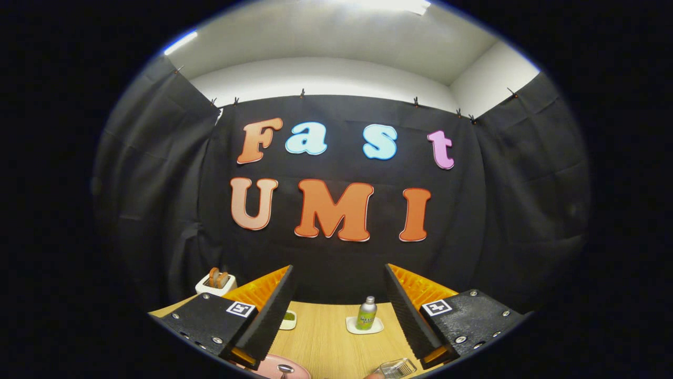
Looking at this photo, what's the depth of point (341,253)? Roughly 762 mm from the viewpoint.
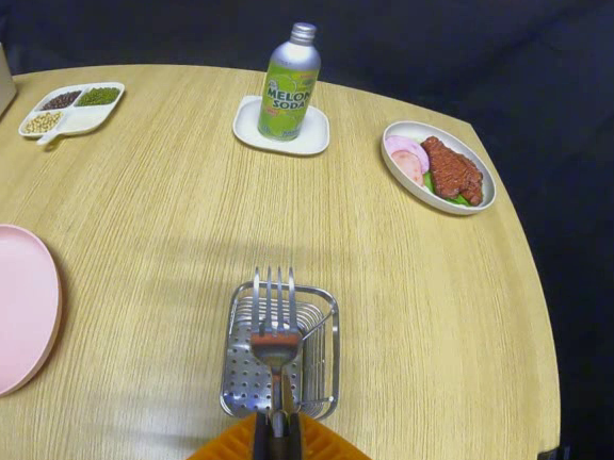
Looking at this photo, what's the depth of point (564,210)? Roughly 716 mm from the viewpoint.
